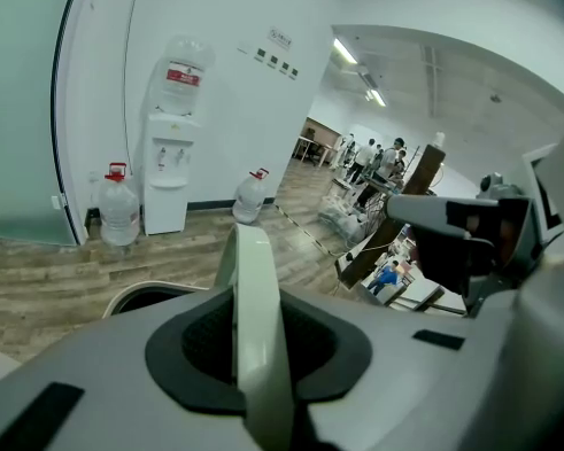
How far is point [248, 106] from where the picture was taken? Write numbers in words.
one hundred thirteen centimetres
Point to a handle.
[256, 293]
